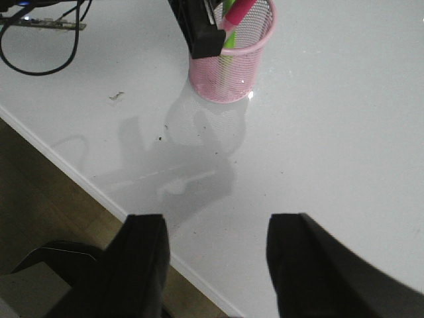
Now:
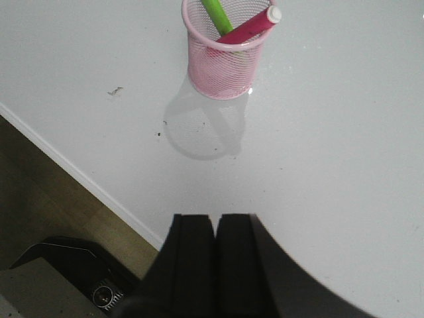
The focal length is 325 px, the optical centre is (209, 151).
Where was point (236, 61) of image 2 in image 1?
[236, 65]
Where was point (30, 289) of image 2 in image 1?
[31, 293]
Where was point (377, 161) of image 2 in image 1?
[378, 165]
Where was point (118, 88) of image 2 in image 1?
[120, 93]
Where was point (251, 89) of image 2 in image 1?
[251, 92]
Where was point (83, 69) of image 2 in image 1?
[84, 74]
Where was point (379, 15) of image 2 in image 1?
[378, 19]
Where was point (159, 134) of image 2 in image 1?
[160, 138]
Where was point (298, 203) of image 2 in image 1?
[299, 207]
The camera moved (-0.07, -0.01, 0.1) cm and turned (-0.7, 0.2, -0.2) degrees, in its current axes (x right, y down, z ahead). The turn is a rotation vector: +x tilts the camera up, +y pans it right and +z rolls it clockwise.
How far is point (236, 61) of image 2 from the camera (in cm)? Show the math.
Same point in image 1: (236, 65)
Lens distortion: small
Corrected for the turn = (236, 65) rotated by (0.7, -0.2, 0.2) degrees = (235, 61)
Disparity in x = 235 − 236 = -1 px, too small to triangulate
Estimated depth ≈ 32.1 cm
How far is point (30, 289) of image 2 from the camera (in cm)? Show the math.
Same point in image 1: (31, 293)
Lens distortion: small
Corrected for the turn = (31, 293) rotated by (0.7, -0.2, 0.2) degrees = (30, 288)
Disparity in y = 288 − 289 = -1 px, too small to triangulate
Estimated depth ≈ 78.9 cm
